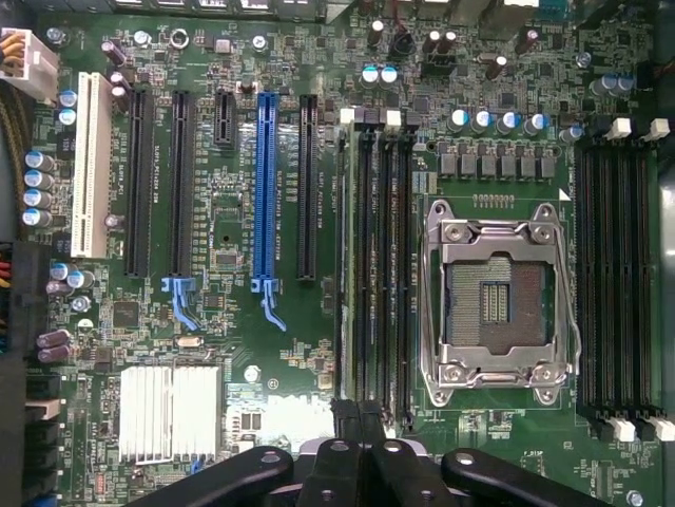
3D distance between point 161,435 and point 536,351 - 18.7 cm.
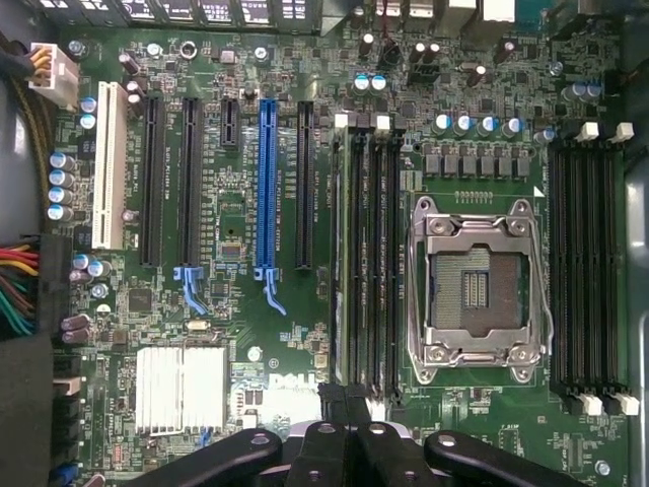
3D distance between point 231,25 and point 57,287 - 16.7 cm.
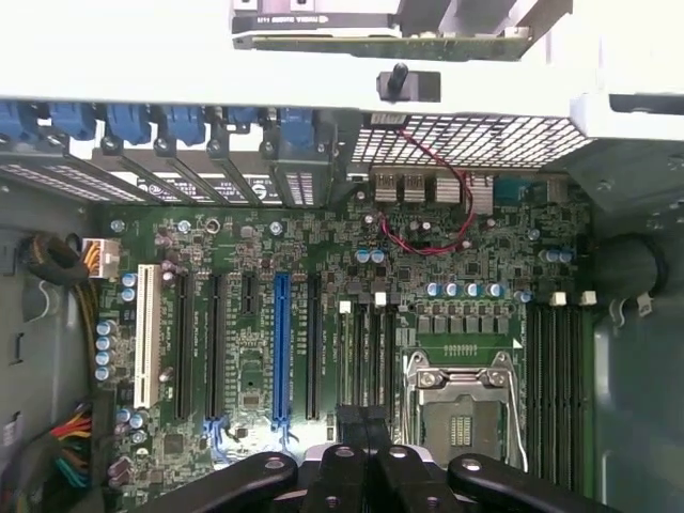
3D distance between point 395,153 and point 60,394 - 23.1 cm.
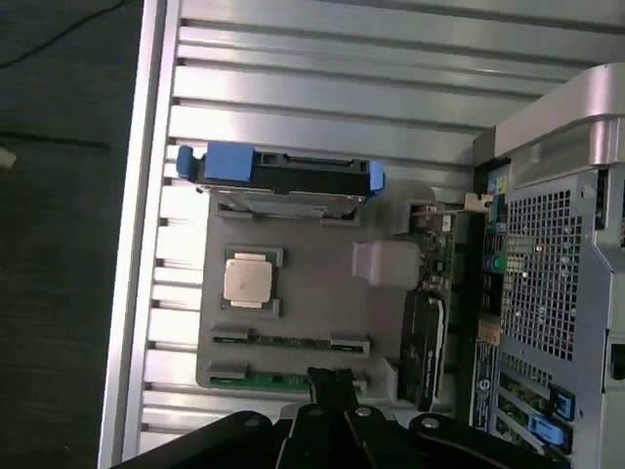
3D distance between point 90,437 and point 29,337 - 36.4 cm.
